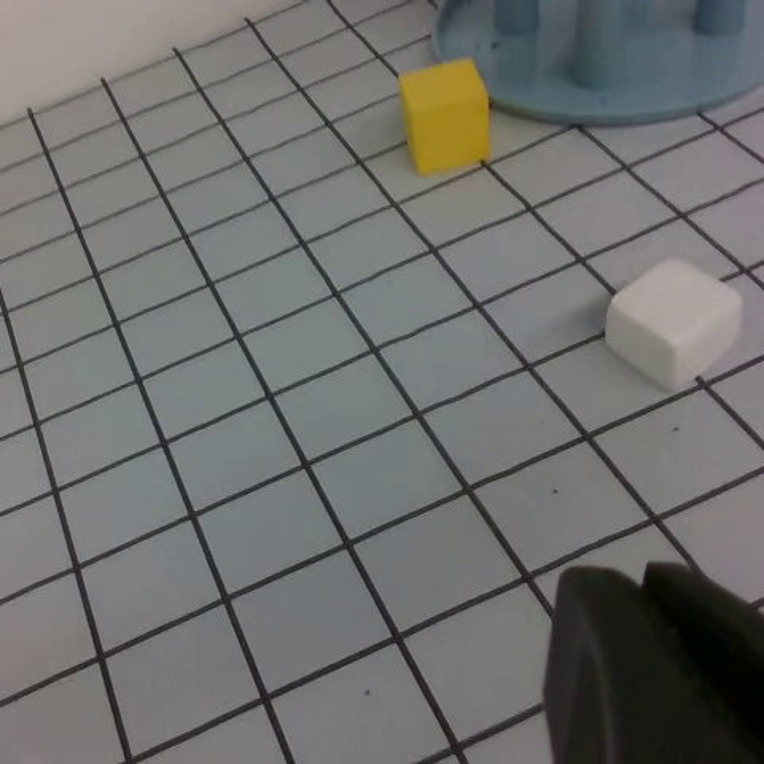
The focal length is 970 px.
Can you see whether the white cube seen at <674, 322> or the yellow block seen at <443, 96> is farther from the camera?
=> the yellow block
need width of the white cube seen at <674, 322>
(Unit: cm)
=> 5 cm
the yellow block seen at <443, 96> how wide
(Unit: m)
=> 0.04 m
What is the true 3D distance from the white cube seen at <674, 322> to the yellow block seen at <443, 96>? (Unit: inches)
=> 7 in
